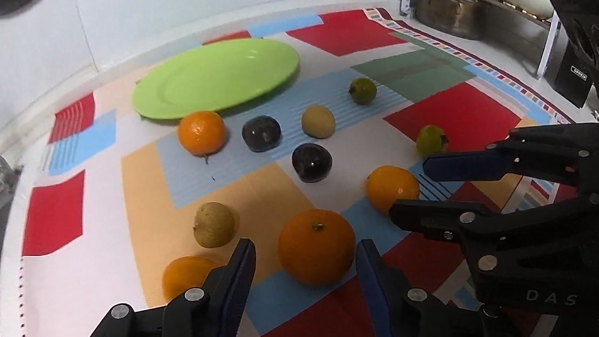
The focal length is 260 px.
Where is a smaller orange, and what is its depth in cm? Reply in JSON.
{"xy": [392, 187], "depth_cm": 15.0}
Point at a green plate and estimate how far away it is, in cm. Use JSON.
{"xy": [216, 75], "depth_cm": 31.0}
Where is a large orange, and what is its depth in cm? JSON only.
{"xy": [316, 247], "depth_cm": 12.0}
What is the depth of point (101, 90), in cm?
31.3
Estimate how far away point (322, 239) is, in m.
0.12
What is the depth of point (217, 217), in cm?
14.5
